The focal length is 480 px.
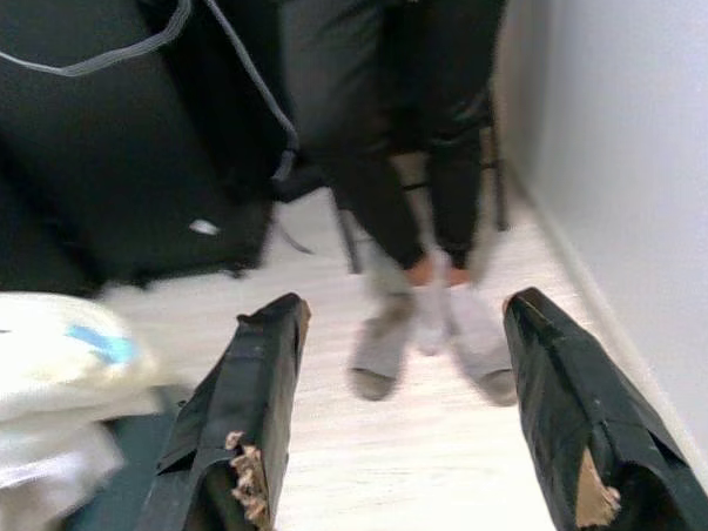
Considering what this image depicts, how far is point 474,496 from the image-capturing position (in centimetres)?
75.8

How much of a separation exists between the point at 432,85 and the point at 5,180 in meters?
0.950

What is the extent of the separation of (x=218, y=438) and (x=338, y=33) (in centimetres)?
66.9

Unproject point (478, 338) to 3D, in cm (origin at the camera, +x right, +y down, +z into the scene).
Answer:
(24.0, 14.1, 91.5)

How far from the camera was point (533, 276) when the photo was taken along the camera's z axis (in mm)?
1060

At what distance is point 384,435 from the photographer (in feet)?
2.833

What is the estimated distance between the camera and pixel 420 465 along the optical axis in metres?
0.809

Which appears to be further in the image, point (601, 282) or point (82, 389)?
point (601, 282)

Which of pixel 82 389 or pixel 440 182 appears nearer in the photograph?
pixel 82 389

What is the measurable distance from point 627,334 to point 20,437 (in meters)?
0.882

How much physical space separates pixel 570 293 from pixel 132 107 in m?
0.980

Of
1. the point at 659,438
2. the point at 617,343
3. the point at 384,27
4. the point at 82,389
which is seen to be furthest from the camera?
the point at 617,343

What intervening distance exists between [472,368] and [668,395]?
0.311 metres

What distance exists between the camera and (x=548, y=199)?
3.486 ft

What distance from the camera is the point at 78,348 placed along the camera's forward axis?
0.566 meters

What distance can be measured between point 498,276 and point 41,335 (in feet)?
2.872

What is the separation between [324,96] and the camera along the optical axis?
2.151 ft

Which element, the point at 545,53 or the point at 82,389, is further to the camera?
the point at 545,53

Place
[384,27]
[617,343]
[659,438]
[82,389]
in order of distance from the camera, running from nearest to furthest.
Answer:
[659,438], [82,389], [384,27], [617,343]

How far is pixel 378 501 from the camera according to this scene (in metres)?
0.782

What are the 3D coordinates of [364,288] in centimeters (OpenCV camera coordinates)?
(2.6, 5.5, 114.7)

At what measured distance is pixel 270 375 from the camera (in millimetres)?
74

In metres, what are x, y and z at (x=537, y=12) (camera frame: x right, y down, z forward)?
(0.360, -0.497, 0.918)
